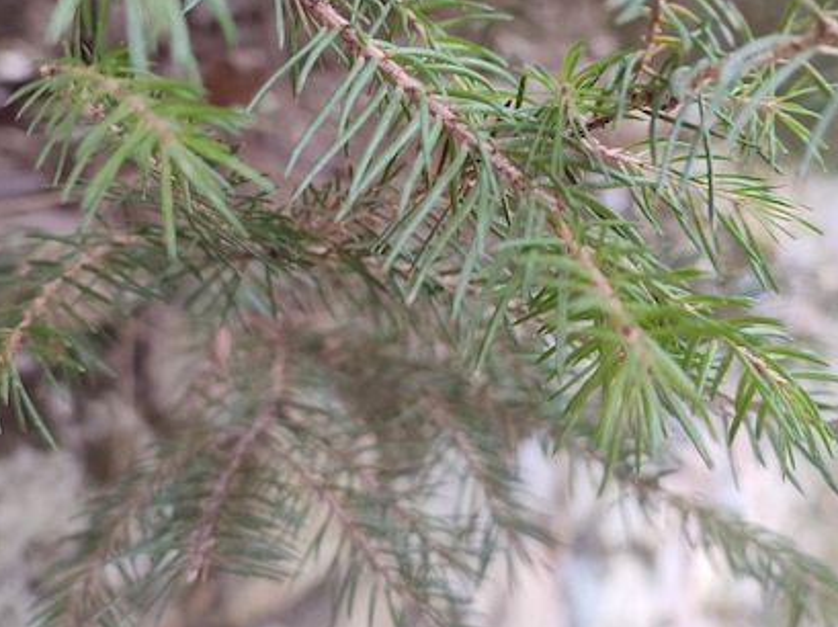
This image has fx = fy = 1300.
* **the brown twig at pixel <238, 464> camera range (cm):** 41.7
